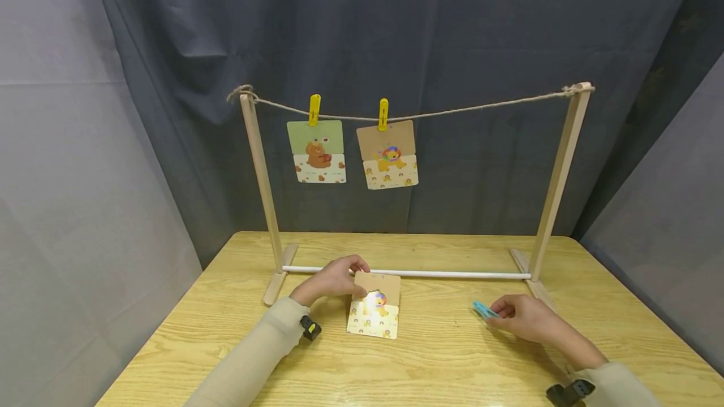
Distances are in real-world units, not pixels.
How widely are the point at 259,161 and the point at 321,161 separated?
0.395ft

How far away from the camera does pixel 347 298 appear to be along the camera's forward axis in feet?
1.948

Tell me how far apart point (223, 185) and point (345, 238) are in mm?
380

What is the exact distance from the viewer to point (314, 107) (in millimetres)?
459

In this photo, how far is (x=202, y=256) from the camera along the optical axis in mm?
747

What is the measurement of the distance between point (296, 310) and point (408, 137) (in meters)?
0.371

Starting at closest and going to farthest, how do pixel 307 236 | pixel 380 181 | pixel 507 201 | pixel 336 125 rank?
pixel 336 125
pixel 380 181
pixel 507 201
pixel 307 236

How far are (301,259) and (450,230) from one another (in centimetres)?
43.0

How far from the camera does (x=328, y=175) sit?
0.537 meters

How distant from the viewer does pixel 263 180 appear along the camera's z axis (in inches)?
21.72

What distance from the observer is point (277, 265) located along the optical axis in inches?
26.34

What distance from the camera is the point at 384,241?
31.20 inches

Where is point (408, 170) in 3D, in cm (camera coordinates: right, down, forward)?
(10.2, -6.6, 50.8)

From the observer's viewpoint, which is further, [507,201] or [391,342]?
[507,201]

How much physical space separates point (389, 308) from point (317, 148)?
380 millimetres

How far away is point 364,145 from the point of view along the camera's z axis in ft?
1.623

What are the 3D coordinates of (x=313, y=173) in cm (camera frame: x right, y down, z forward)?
(-7.5, -6.3, 54.0)

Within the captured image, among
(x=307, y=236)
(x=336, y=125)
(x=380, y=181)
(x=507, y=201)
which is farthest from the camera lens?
(x=307, y=236)

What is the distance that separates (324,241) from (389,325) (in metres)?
0.351

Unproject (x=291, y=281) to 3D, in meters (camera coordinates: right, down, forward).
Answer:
(-0.150, 0.217, 0.682)

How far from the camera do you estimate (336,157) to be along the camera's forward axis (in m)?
0.512

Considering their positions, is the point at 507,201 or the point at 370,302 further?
the point at 507,201

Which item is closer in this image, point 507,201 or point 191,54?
point 191,54
